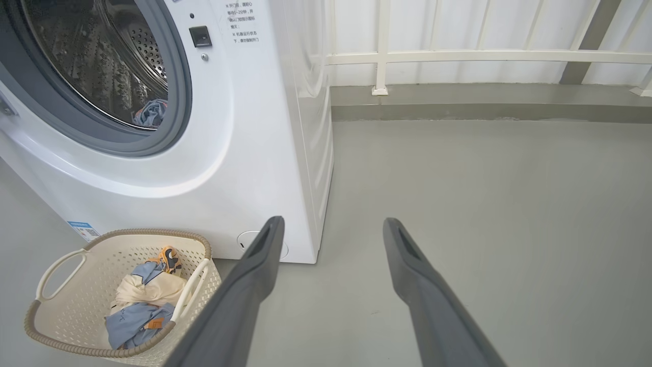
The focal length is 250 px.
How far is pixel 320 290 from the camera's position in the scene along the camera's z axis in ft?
1.753

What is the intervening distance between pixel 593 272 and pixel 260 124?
723mm

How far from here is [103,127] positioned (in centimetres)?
43.5

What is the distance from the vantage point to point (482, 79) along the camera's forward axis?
1131 mm

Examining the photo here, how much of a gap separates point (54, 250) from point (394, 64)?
1372 millimetres

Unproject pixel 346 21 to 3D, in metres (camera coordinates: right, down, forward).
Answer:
(0.084, -0.645, 1.004)

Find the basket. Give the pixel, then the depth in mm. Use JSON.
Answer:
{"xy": [51, 331], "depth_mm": 379}

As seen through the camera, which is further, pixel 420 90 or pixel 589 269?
pixel 420 90

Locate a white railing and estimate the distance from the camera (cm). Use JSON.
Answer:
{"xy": [484, 56], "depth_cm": 98.3}

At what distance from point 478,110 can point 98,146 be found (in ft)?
3.841

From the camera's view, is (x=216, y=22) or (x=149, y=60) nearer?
(x=216, y=22)

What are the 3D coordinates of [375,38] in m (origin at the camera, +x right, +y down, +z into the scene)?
(0.205, -0.586, 1.029)

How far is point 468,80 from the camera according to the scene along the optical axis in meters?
1.142

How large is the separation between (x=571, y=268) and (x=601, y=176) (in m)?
0.398

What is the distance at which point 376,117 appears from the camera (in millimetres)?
1058

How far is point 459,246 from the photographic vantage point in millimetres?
584

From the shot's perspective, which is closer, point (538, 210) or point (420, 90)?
point (538, 210)

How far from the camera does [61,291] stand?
42.3 centimetres

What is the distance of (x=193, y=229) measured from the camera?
0.512 metres
